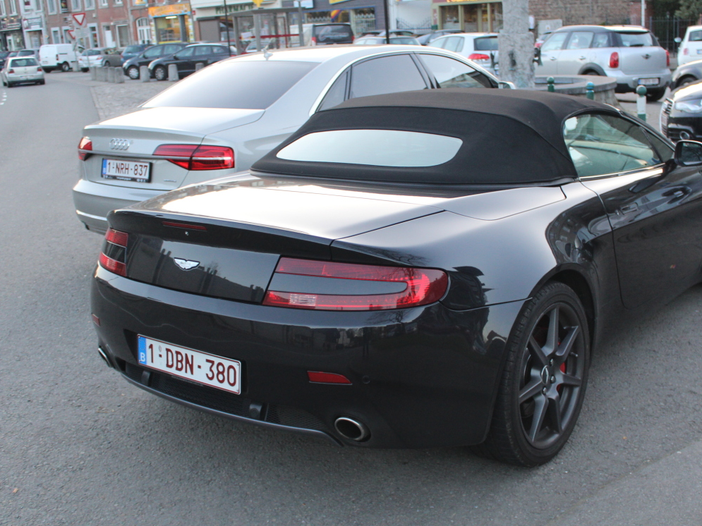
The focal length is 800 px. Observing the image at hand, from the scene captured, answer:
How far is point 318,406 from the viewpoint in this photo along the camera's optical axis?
2.65 metres

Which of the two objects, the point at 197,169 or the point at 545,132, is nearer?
the point at 545,132

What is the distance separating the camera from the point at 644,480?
2929 millimetres

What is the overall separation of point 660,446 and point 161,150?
351 cm

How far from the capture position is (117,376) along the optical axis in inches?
162

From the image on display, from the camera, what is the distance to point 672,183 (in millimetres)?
4076

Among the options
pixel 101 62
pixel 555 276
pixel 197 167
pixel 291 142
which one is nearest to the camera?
pixel 555 276

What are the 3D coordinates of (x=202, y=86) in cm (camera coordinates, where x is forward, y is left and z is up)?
(622, 114, 135)

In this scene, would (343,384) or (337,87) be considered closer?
(343,384)

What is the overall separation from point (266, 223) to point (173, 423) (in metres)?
1.29

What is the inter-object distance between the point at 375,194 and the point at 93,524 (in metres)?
1.57

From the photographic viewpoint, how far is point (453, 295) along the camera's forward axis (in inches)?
103

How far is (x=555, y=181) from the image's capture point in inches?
133

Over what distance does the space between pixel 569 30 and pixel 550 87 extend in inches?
300

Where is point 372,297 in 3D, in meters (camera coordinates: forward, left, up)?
(2.56, -0.07, -0.11)

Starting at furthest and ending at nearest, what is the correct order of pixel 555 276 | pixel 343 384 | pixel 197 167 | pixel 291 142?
pixel 197 167 > pixel 291 142 > pixel 555 276 > pixel 343 384

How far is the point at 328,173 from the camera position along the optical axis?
3500mm

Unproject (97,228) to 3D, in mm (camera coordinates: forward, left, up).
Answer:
(5600, 1744, 239)

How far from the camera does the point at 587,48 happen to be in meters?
18.1

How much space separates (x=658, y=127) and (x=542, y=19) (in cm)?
3267

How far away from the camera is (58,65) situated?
60068 mm

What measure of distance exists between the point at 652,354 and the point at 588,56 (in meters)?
15.2

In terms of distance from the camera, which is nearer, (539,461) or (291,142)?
(539,461)
